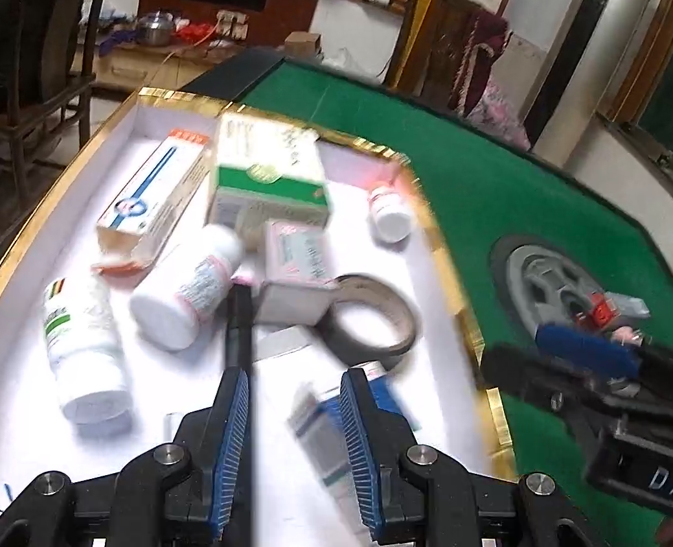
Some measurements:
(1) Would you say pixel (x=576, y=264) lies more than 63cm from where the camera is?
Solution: No
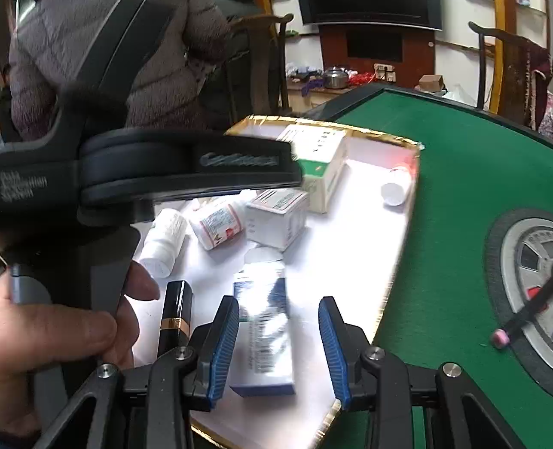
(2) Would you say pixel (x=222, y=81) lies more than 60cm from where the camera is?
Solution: Yes
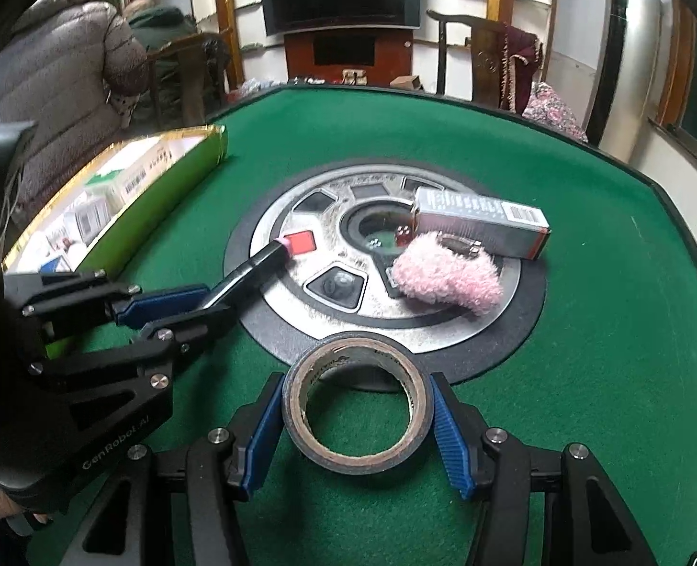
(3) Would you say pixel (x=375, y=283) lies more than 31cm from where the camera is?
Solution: No
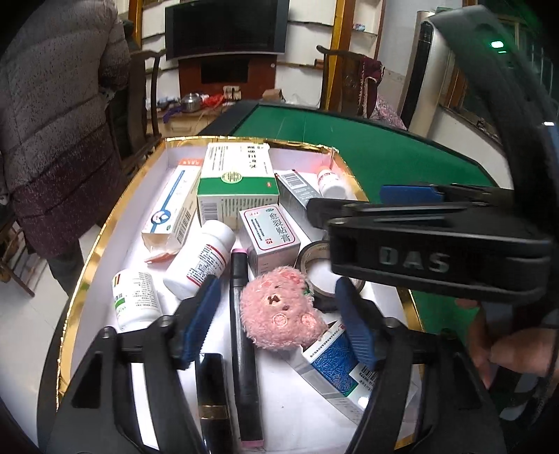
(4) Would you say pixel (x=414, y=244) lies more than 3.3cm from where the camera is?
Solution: Yes
